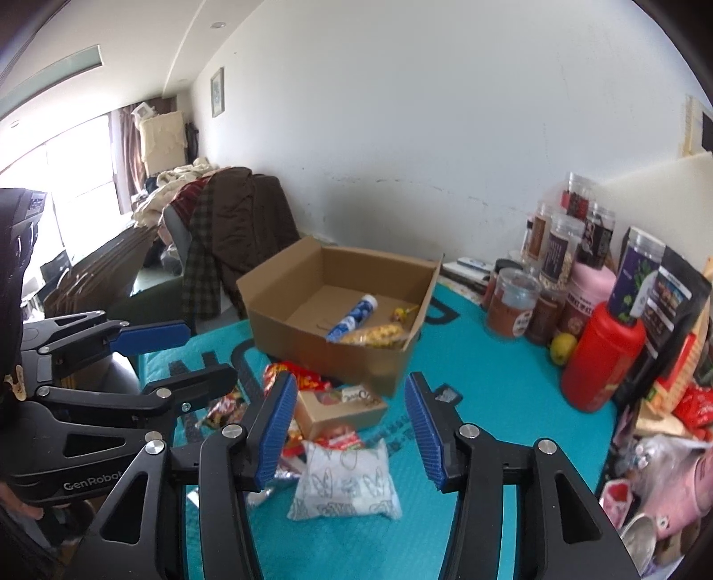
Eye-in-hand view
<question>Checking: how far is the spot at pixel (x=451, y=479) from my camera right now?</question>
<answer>6.3 centimetres</answer>
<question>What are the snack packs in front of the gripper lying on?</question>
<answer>a teal-covered table</answer>
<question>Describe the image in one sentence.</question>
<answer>A black gripper with blue finger pads points at a table with a cardboard box, some packaged snacks and a cluster of jars on the right.</answer>
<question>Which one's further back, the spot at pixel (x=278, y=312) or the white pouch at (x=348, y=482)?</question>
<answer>The spot at pixel (x=278, y=312)</answer>
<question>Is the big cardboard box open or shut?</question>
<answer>It's open at the top.</answer>
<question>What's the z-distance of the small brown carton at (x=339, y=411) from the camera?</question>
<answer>26.9 centimetres</answer>
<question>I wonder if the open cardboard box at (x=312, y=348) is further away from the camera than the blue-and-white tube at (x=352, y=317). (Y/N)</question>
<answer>N</answer>
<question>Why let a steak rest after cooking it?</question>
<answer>Resting helps the meat hold on to its juices when you cut it.</answer>
